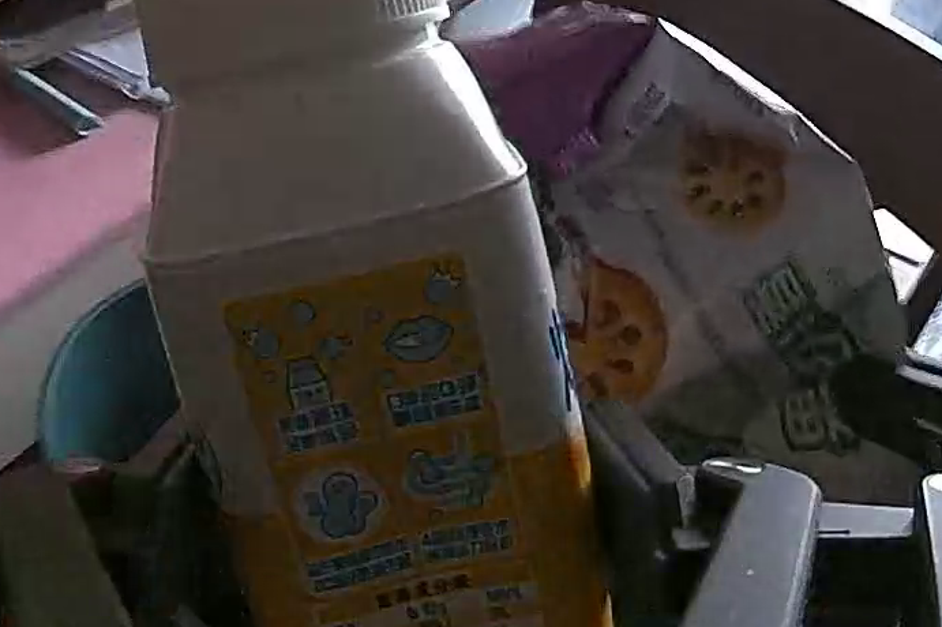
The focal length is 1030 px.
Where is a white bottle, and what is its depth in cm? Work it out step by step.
Location: (344, 256)
Edge pixels: (175, 370), (551, 286)
Size in the image = sqrt((551 - 175)^2 + (370 - 286)^2) = 385 px
True size ≈ 4.0 cm
Depth = focal length * true size / size in the image = 1030 * 4.0 / 385 = 10.7 cm
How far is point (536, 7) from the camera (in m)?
0.535
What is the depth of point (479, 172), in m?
0.102
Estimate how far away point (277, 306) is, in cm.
10.0
